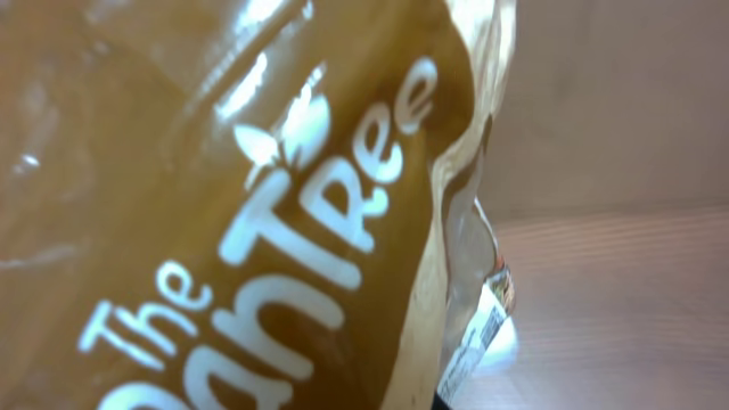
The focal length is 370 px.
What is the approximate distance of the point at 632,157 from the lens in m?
0.359

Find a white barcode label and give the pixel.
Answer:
(478, 336)

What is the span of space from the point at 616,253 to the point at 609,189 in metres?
0.071

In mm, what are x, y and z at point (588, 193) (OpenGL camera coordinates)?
(245, 14, -405)

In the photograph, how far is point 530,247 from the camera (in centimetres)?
42.3

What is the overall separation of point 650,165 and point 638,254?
0.099 m

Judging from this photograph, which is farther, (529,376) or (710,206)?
(710,206)

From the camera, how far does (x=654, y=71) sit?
0.931ft

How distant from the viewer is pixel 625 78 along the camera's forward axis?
28.9cm

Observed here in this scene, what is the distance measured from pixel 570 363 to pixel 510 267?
4.28 inches

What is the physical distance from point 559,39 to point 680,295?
29.3 centimetres

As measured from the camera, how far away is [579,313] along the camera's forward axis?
1.223 feet

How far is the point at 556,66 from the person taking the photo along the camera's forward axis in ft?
0.932

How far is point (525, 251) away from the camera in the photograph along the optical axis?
42.1cm

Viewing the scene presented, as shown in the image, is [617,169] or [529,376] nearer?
[529,376]

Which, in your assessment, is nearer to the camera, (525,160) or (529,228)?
(525,160)

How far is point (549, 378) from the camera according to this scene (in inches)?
13.52

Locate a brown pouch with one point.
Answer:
(228,194)

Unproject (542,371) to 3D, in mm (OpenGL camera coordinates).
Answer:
(168, -157, -347)
